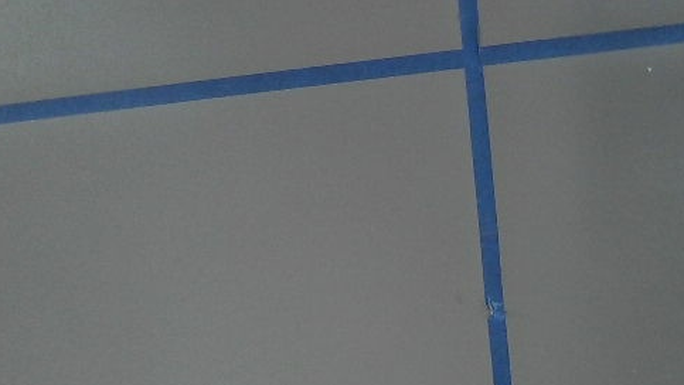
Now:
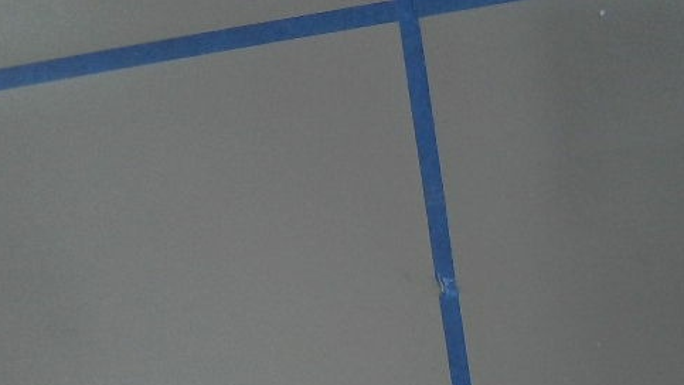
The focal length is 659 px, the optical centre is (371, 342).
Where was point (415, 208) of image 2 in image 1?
[470, 237]
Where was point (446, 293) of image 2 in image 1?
[494, 316]
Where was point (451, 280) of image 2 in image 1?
[499, 304]
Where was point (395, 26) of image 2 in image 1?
[461, 72]
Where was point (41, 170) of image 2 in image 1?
[131, 185]
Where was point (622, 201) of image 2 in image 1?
[661, 240]
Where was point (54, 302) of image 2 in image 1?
[133, 305]
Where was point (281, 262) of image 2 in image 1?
[343, 280]
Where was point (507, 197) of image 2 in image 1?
[555, 231]
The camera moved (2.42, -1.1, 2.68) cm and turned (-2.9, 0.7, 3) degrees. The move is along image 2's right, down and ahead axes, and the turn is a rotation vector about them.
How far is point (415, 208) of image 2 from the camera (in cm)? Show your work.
Match in image 1: (470, 237)
Lens distortion: small
With the camera's turn undone = (470, 237) rotated by (2.9, -0.7, -3) degrees = (456, 198)
Disparity in x = 456 - 415 = 41 px
Pixels from centre = 456 - 371 = 85 px
Depth = (focal length · move right - pixels from centre · move ahead) / disparity = (659 · 2.42 - 85 · 2.68) / 41 = (1594.78 - 227.8) / 41 = 1366.98 / 41 = 33.3 cm
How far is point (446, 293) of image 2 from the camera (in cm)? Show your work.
Match in image 1: (494, 316)
Lens distortion: small
With the camera's turn undone = (494, 316) rotated by (2.9, -0.7, -3) degrees = (484, 276)
Disparity in x = 484 - 446 = 38 px
Pixels from centre = 484 - 371 = 113 px
Depth = (focal length · move right - pixels from centre · move ahead) / disparity = (659 · 2.42 - 113 · 2.68) / 38 = (1594.78 - 302.84) / 38 = 1291.94 / 38 = 34.0 cm
